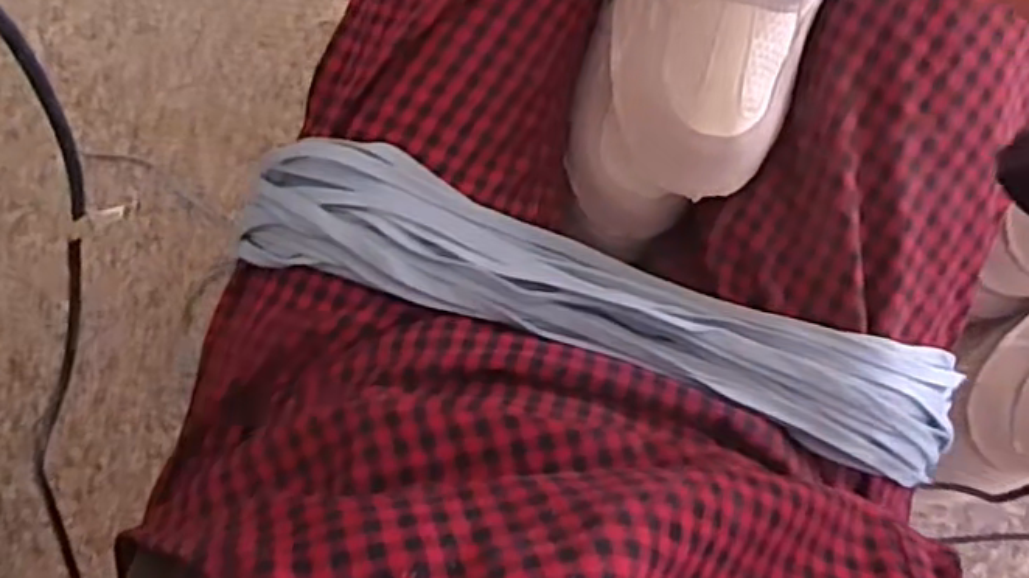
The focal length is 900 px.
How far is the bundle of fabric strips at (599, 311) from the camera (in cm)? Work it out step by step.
Opposite edges: (257, 185), (951, 419)
True size ≈ 32.3 cm
Size in the image = √((951 − 257)² + (419 − 185)²) = 732 px
Distance from the camera = focal length × true size ÷ size in the image = 900 × 32.3 ÷ 732 = 39.7 cm
